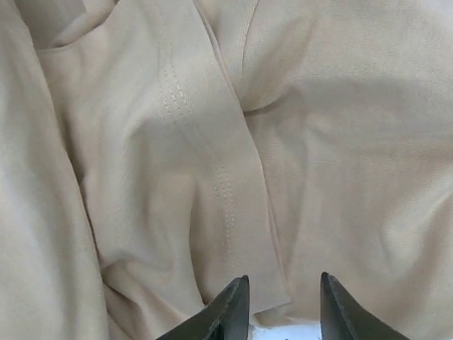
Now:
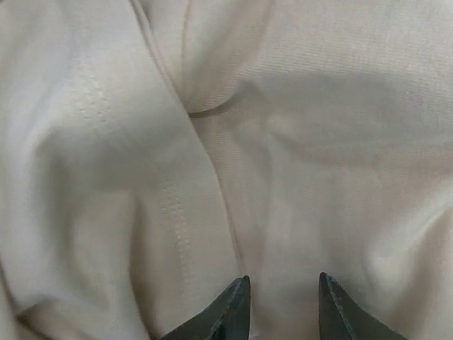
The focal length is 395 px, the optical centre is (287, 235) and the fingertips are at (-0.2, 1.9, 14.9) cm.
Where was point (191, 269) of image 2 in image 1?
[234, 242]
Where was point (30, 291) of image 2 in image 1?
[114, 249]
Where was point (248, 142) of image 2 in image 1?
[289, 136]
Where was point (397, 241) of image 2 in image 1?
[410, 218]
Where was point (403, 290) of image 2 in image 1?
[415, 260]
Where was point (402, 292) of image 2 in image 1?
[414, 261]
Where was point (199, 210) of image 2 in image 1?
[247, 192]
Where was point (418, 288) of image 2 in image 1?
[427, 258]
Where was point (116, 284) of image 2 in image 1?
[178, 248]
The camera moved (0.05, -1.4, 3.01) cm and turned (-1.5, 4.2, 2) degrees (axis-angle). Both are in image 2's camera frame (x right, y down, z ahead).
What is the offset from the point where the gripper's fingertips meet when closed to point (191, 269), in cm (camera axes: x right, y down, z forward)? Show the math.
Match in image 1: (234, 242)
Lens distortion: small
Corrected for the turn = (234, 242) rotated by (1.5, -4.2, -2) degrees = (204, 234)
Disparity in y = 234 - 269 = -35 px
Pixels from centre = 234 - 235 = -1 px
Depth = (focal length * move down - pixels from centre * move ahead) / disparity = (395 * (-1.4) - (-1) * 3.01) / (-35) = (-553 - (-3.01)) / (-35) = -549.99 / (-35) = 15.7 cm
Right of the camera = (x - centre x) * depth / focal length = (191 - 287) * 15.7 / 395 = -3.8 cm
Down from the camera = (y - centre y) * depth / focal length = (269 - 235) * 15.7 / 395 = 1.4 cm
From the fingertips = (right, down, depth) - fingertips = (-3.8, 1.4, 15.7) - (-0.2, 1.9, 14.9) = (-3.6, -0.5, 0.8) cm
Would closing now pinch that exact spot? maybe
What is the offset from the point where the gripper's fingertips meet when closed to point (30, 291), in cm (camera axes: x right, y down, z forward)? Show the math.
Match in image 1: (114, 249)
Lens distortion: small
Corrected for the turn = (114, 249) rotated by (1.5, -4.2, -2) degrees = (79, 246)
Disparity in x = 79 - 30 = 49 px
Pixels from centre = 79 - 287 = -208 px
Depth = (focal length * move right - pixels from centre * move ahead) / disparity = (395 * 0.05 - (-208) * 3.01) / 49 = (19.75 - (-626.08)) / 49 = 645.83 / 49 = 13.2 cm
Right of the camera = (x - centre x) * depth / focal length = (30 - 287) * 13.2 / 395 = -8.6 cm
Down from the camera = (y - centre y) * depth / focal length = (291 - 235) * 13.2 / 395 = 1.9 cm
From the fingertips = (right, down, depth) - fingertips = (-8.6, 1.9, 13.2) - (-0.2, 1.9, 14.9) = (-8.4, 0.0, -1.7) cm
Would closing now pinch that exact spot? no
